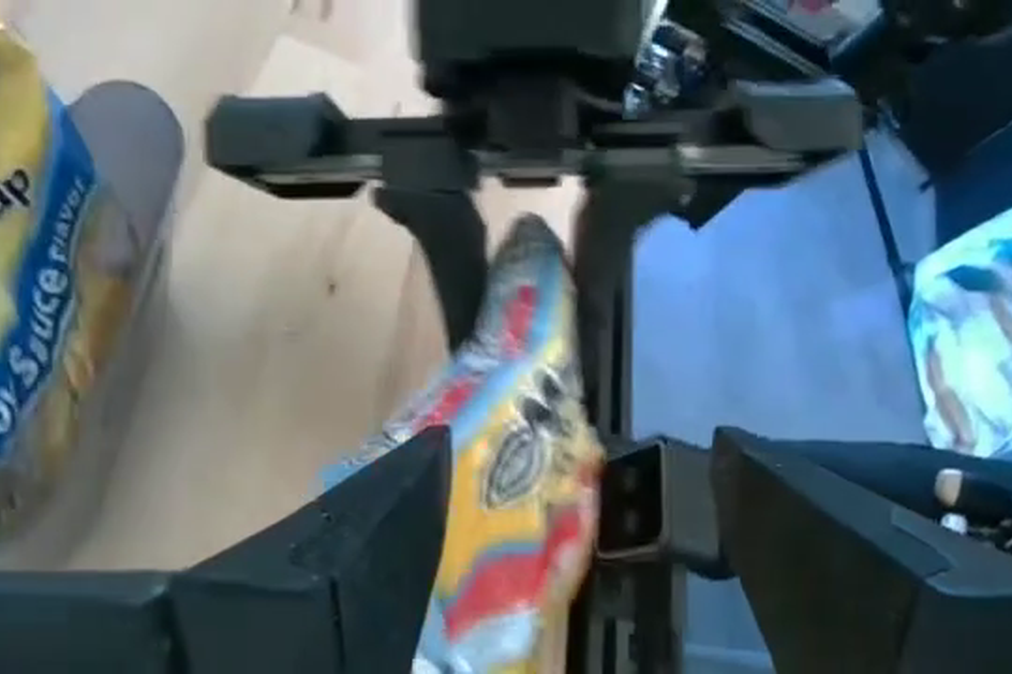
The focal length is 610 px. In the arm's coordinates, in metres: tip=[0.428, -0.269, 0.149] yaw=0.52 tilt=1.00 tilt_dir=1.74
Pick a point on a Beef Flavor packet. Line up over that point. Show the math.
Beef Flavor packet: at (503, 394)
Going straight down, the gripper lands at: (503, 497)
Gap right in the picture ≈ -0.002 m
Gap up in the picture ≈ 0.022 m
Picture right, in the arm's axes = (cos(yaw), sin(yaw)) = (cos(0.52), sin(0.52)) = (0.868, 0.497)
Picture up, in the arm's axes = (-sin(yaw), cos(yaw)) = (-0.497, 0.868)
Move = gap right × picture right + gap up × picture up = -0.002 × (0.868, 0.497) + 0.022 × (-0.497, 0.868) = (-0.013, 0.018) m
New position = tip + move = (0.428, -0.269) + (-0.013, 0.018) = (0.415, -0.251) m
Length of the move = √((-0.013)² + 0.018²) = 0.022 m
Already lined up (within 0.02 m)? 0.022 ≥ 0.02, so no
